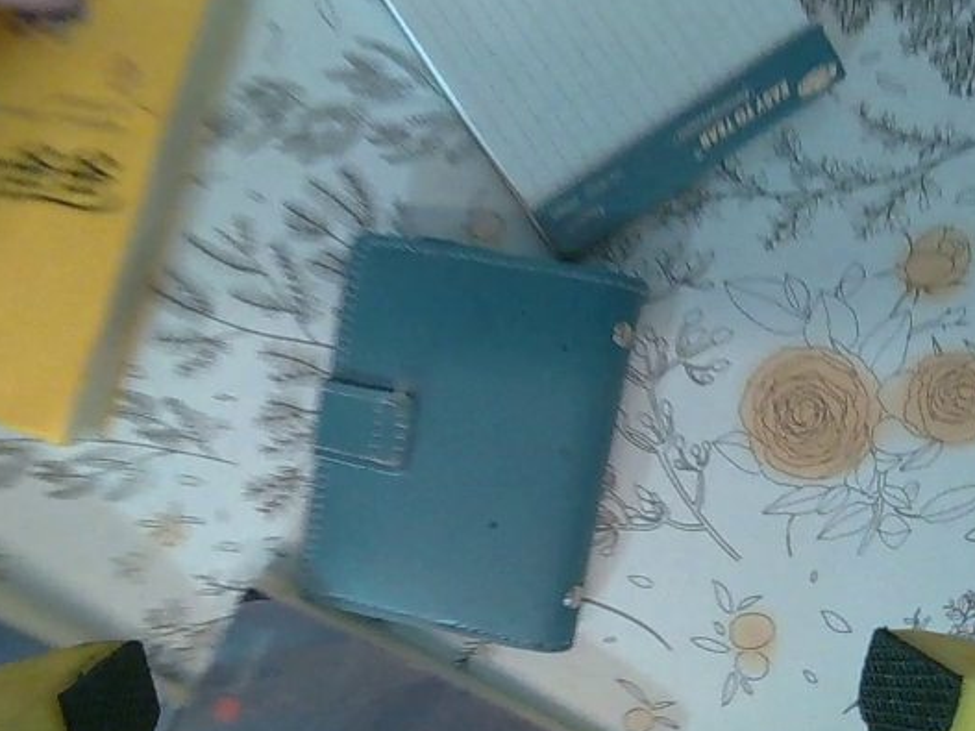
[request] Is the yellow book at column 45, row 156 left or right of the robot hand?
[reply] left
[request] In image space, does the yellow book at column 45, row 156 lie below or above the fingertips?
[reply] above
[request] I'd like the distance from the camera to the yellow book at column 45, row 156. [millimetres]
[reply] 200 mm
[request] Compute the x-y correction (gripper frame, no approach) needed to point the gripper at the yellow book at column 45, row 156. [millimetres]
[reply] left 126 mm, up 48 mm
